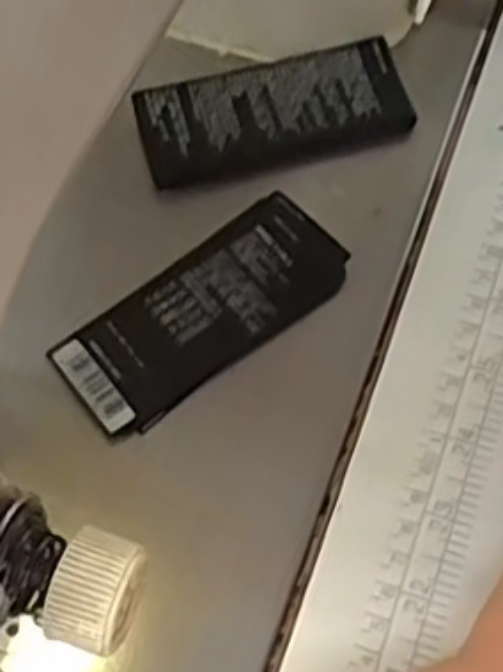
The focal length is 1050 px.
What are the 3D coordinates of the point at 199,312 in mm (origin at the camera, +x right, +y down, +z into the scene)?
(-16, -7, 332)

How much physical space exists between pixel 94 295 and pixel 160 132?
0.06 metres

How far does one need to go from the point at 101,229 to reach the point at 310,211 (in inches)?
2.71

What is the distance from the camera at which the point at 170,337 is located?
0.33 metres

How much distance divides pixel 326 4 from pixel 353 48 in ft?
0.06

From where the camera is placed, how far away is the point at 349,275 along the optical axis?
341 mm

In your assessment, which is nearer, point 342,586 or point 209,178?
point 342,586

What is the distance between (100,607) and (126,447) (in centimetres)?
15.2

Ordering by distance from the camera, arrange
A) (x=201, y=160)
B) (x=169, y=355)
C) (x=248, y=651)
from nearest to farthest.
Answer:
1. (x=248, y=651)
2. (x=169, y=355)
3. (x=201, y=160)

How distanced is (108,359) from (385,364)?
0.09 metres

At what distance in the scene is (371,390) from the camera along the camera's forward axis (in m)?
0.33

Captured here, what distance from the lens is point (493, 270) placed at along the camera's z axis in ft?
1.12

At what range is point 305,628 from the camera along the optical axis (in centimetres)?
28.9

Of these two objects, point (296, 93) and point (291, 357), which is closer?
point (291, 357)

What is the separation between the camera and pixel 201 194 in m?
0.36

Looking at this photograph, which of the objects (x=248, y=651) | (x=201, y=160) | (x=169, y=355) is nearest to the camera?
(x=248, y=651)

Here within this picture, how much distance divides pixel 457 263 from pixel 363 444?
0.07 metres

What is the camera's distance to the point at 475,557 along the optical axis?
298 mm

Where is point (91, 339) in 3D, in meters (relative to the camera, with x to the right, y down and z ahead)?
(-0.050, 0.001, 0.327)

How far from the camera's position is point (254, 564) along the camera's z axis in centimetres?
30.0

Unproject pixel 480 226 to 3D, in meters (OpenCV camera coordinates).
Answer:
(0.075, -0.035, 0.352)

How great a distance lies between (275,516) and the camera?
12.08 inches

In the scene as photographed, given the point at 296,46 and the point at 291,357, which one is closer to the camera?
the point at 291,357
